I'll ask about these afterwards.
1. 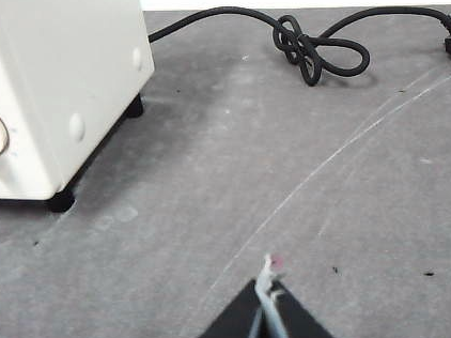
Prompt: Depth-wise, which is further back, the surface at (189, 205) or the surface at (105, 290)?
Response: surface at (189, 205)

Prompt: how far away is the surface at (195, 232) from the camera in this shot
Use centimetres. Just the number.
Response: 31.7

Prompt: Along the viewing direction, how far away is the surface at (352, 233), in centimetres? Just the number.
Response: 29.8

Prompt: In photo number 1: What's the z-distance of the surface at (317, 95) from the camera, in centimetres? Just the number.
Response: 46.9

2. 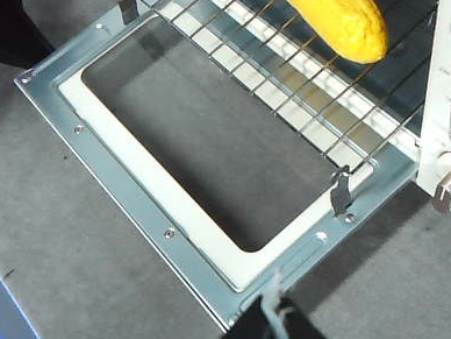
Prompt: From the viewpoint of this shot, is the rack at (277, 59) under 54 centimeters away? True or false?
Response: True

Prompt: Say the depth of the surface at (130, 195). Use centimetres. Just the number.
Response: 38.0

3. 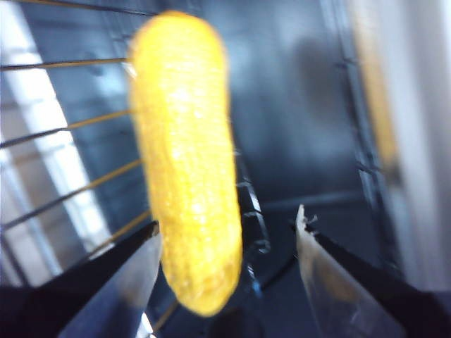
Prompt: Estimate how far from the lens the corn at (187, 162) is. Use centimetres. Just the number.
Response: 12.2

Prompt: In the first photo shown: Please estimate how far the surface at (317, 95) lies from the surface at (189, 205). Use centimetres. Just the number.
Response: 19.6

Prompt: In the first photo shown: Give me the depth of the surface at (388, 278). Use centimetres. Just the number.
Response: 26.3

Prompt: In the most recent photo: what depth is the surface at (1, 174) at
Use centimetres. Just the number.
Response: 17.1

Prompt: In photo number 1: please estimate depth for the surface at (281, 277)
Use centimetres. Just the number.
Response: 27.5

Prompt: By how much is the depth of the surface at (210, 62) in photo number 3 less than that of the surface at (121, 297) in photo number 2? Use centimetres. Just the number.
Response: 26.0

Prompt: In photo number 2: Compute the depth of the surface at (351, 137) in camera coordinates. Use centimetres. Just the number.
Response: 36.3

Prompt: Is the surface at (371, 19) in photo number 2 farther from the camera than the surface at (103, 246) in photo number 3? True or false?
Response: True

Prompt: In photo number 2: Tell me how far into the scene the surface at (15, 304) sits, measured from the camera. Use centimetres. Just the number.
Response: 41.2

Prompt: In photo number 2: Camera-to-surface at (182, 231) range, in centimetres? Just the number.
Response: 36.0

